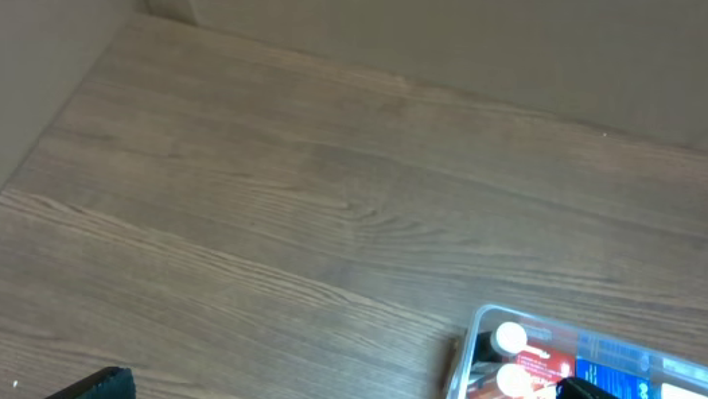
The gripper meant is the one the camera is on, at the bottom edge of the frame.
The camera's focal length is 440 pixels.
What's the distance from the claw tips to the white cap at (509, 337)? Measure in centimeters. No need to be exact. Leave out the unit. Answer: 37
